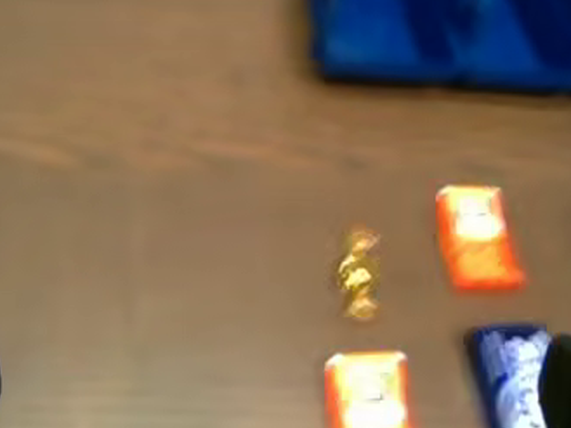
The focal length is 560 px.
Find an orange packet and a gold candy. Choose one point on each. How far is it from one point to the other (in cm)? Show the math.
Orange packet: at (474, 245), depth ≈ 33.5 cm
Gold candy: at (356, 272), depth ≈ 31.8 cm
Offset across the image ≈ 7.5 cm
Depth offset = 33.5 - 31.8 = 1.7 cm
Straight-line distance = √(offset across the image² + depth offset²) = √(7.5² + 1.7²) = 7.7 cm
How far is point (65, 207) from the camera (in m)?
0.321
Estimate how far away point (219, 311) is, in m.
0.297
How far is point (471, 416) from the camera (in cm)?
28.0
